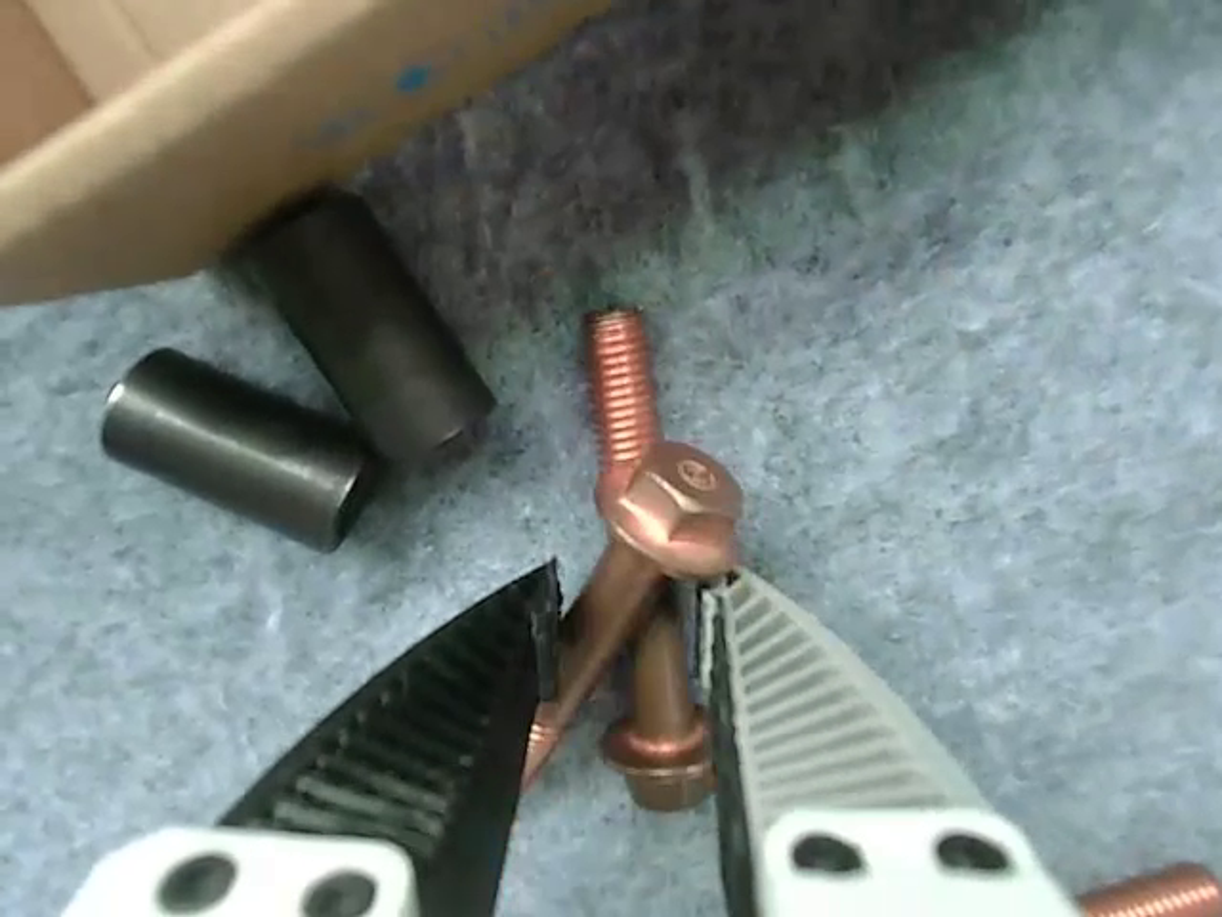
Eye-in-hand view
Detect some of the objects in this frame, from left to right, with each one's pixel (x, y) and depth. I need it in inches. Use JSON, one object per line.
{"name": "cardboard box", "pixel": [140, 140], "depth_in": 2.8}
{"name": "black metal cylinder", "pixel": [245, 449], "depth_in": 4.6}
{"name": "black metal cylinder", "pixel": [325, 262], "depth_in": 4.4}
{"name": "copper flange bolt", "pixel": [661, 749], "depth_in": 4.9}
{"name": "copper flange bolt", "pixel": [678, 512], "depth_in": 4.3}

